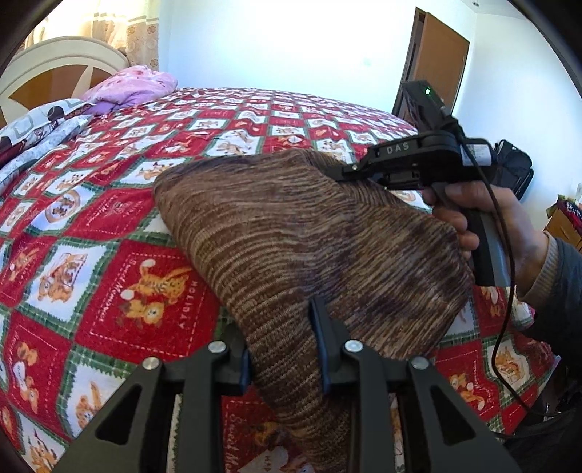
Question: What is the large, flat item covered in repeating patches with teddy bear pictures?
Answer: It is a bedspread.

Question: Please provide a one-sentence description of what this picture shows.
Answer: A brown knit garment is held above a bed with a patterned red, white and green cover, while a person's hand grips a black handheld device on the right.

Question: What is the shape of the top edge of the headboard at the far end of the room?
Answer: The top edge of the headboard is curved into an arch.

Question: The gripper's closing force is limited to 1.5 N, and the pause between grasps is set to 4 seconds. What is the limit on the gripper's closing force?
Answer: The gripper's closing force is limited to 1.5 N.

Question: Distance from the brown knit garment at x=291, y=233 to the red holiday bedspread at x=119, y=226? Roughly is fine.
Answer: roughly 16 cm

